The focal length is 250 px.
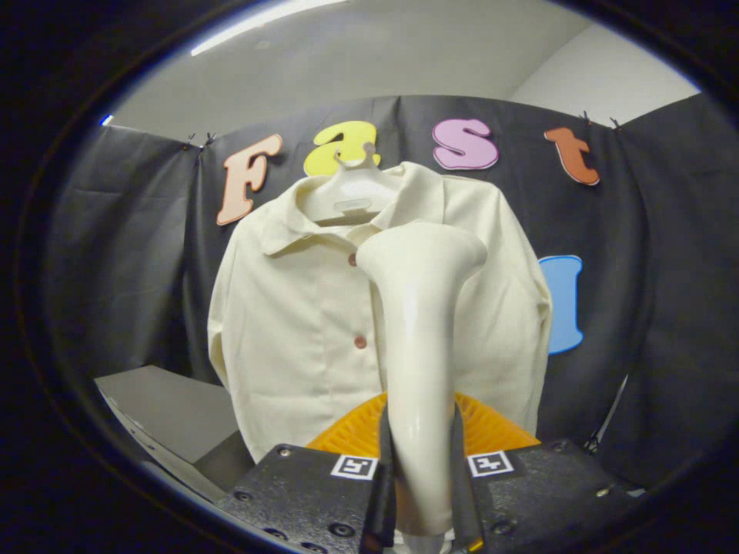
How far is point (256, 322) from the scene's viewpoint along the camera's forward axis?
0.283 metres

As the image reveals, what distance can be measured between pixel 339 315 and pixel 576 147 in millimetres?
892

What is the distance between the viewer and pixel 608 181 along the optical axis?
0.450m

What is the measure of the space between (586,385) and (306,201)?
803 mm

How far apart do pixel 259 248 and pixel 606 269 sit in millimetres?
769

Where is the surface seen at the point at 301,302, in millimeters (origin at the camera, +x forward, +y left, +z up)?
(274, 77, -32)

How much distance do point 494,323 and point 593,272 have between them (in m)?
0.506

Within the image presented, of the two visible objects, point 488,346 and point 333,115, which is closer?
point 488,346

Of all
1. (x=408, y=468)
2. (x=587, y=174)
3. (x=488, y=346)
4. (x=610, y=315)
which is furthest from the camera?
(x=587, y=174)

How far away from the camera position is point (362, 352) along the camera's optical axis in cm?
24.7

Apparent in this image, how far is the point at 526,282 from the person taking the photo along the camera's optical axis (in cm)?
24.1

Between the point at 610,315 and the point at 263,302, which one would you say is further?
the point at 610,315

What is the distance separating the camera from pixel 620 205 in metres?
0.425

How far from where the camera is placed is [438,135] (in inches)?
23.79

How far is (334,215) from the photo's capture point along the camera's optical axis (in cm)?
29.5

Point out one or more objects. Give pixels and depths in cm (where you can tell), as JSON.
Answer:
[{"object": "cream shirt", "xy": [295, 324], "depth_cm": 27.0}, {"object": "cream garment steamer", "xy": [419, 346]}, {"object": "hanger", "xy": [348, 197]}]

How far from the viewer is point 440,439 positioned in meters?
0.085

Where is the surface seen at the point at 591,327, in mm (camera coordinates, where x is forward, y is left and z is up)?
(445, -556, -147)
